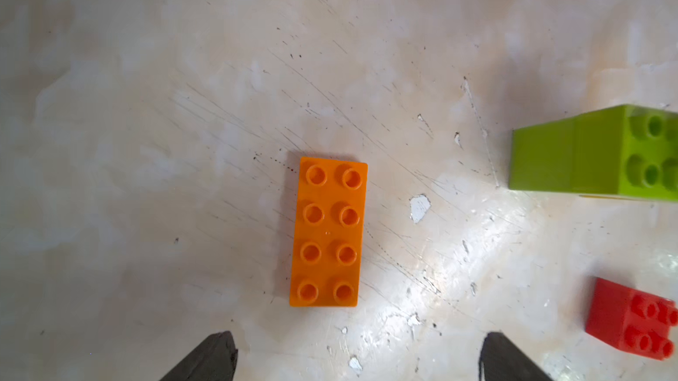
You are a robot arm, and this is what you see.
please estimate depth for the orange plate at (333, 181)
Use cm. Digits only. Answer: 13.3
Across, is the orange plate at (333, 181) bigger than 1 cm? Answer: Yep
